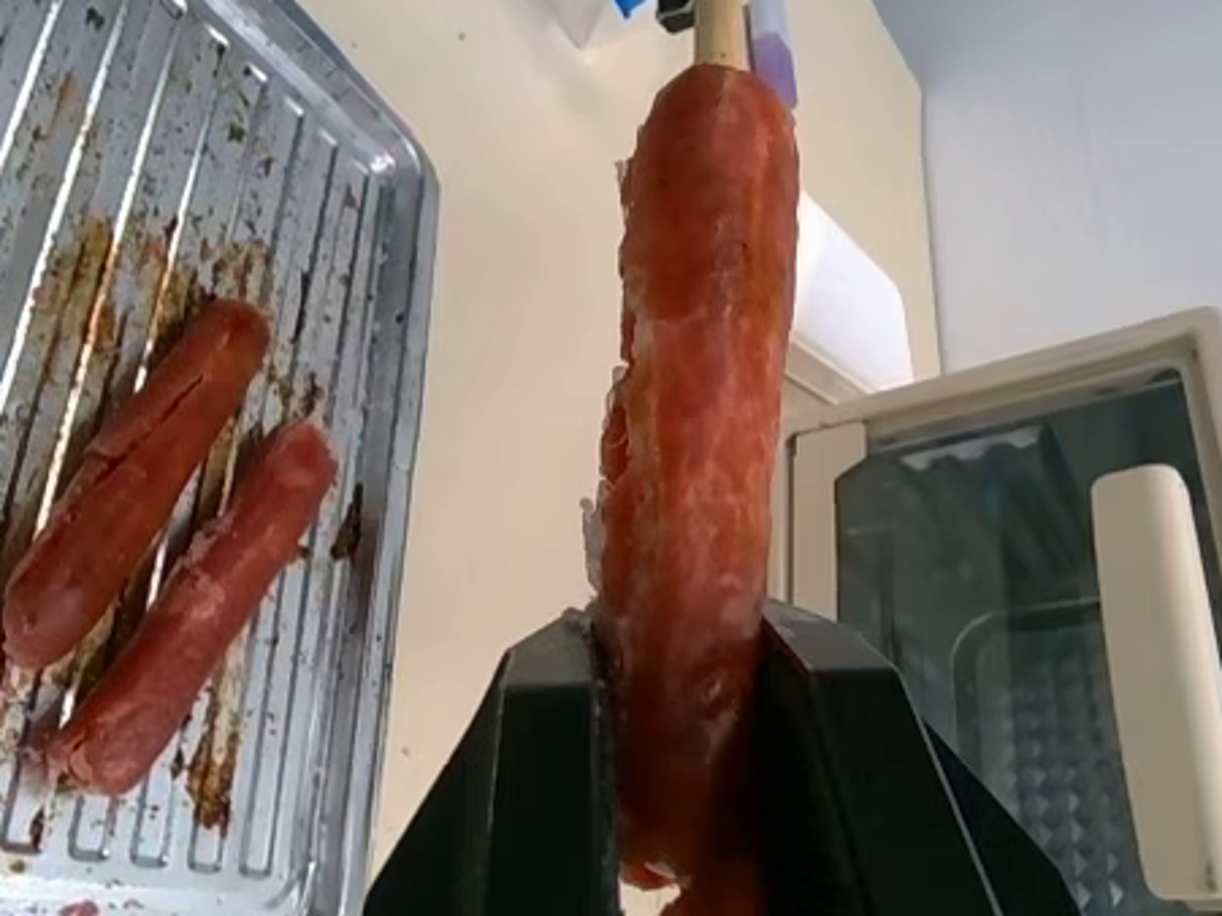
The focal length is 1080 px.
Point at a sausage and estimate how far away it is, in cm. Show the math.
Location: (144, 453)
Opposite edges: (86, 455), (171, 508)
Apparent span = √((171 - 86)² + (508 - 455)²) = 100 px
Actual span ≈ 1.8 cm
Distance = focal length · actual span / apparent span = 1080 · 1.8 / 100 = 19.4 cm
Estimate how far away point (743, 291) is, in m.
0.093
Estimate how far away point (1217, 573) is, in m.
0.345
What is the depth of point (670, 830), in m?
0.082
